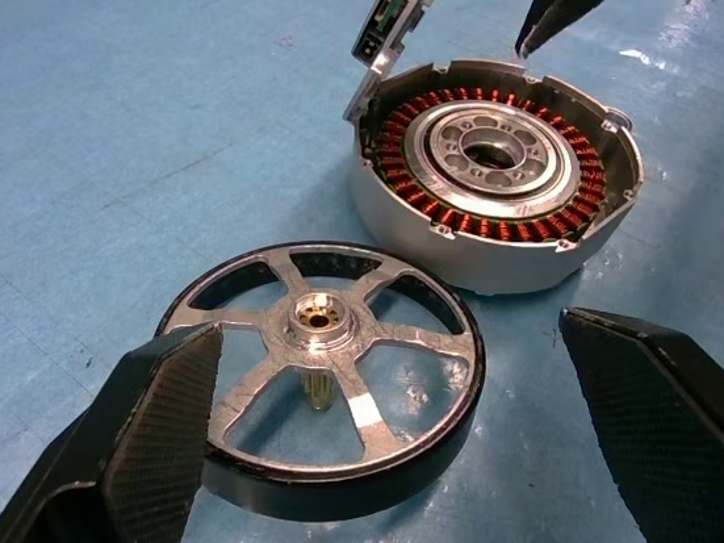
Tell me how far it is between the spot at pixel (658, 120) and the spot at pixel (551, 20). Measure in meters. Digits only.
0.145

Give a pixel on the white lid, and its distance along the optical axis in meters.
White lid not visible

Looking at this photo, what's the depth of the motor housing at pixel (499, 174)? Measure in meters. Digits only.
0.168

